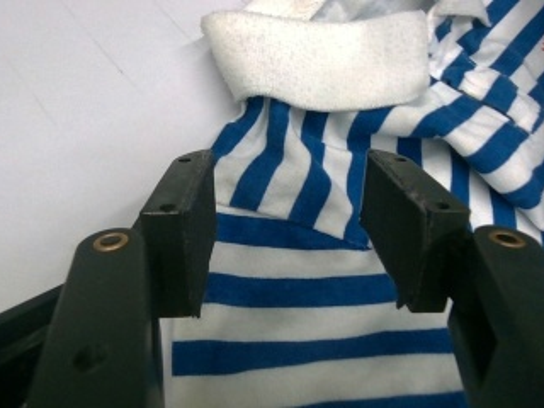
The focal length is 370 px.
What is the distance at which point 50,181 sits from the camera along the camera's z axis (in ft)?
0.40

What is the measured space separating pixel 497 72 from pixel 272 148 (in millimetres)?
101

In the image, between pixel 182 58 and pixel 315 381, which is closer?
pixel 315 381

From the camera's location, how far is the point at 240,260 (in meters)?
0.12

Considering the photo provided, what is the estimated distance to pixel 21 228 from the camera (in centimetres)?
11.5

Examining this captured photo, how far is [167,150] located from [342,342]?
8.5 centimetres

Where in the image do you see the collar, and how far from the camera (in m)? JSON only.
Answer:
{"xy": [318, 58], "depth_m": 0.135}

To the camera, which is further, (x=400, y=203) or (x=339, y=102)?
(x=339, y=102)

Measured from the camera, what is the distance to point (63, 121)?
0.424ft

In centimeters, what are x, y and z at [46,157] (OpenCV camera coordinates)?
(-7.6, -1.6, 12.4)

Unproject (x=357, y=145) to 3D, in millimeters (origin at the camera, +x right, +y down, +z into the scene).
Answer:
(32, -22, 138)

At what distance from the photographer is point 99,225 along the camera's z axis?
0.12m

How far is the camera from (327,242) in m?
0.12

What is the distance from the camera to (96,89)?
135 mm

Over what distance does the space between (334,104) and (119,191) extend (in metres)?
0.08

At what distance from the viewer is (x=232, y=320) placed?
11.0 cm

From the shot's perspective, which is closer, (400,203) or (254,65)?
(400,203)

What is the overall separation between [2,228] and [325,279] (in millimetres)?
102
